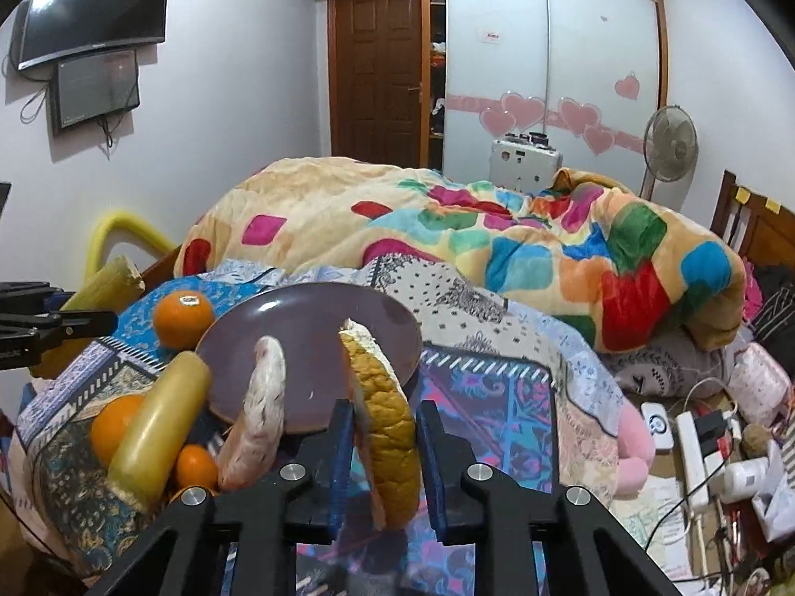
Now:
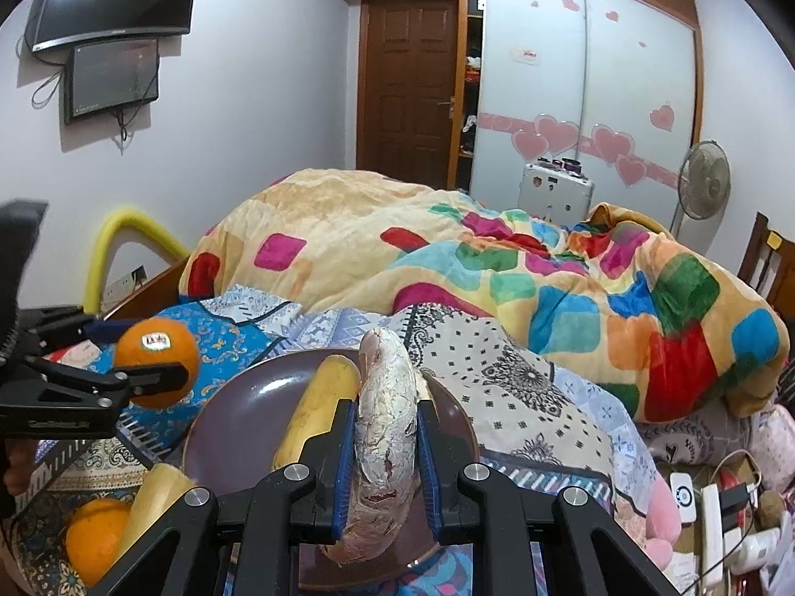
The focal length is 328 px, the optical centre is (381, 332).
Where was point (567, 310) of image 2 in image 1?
[521, 256]
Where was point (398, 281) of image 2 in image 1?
[365, 240]
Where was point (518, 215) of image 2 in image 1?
[483, 186]
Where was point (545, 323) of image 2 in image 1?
[500, 268]
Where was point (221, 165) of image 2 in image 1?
[202, 163]
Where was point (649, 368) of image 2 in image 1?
[602, 301]
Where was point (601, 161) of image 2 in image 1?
[568, 133]
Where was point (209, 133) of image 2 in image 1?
[189, 134]
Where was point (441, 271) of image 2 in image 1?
[402, 229]
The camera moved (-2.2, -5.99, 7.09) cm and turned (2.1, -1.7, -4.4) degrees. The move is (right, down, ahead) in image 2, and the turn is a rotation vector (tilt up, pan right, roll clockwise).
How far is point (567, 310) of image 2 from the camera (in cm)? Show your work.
Match in image 1: (521, 256)
Lens distortion: too large to triangulate
Depth by eye ≈ 45.3 cm
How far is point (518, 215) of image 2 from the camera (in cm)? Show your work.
Match in image 1: (483, 186)
Lens distortion: too large to triangulate
Depth by eye ≈ 90.7 cm
